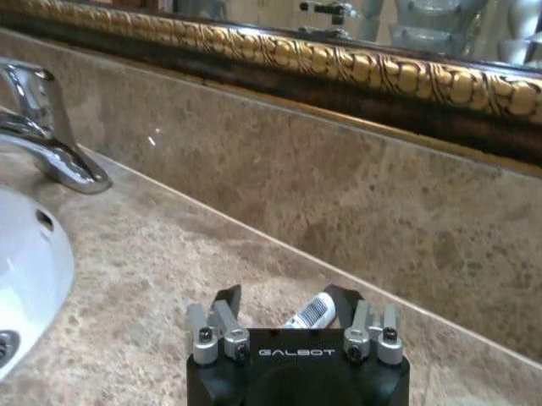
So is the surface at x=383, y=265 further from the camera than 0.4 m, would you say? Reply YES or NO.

NO

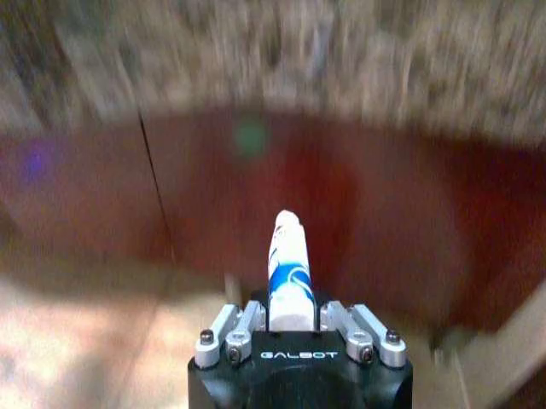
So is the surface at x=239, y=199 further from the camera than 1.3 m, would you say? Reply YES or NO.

NO

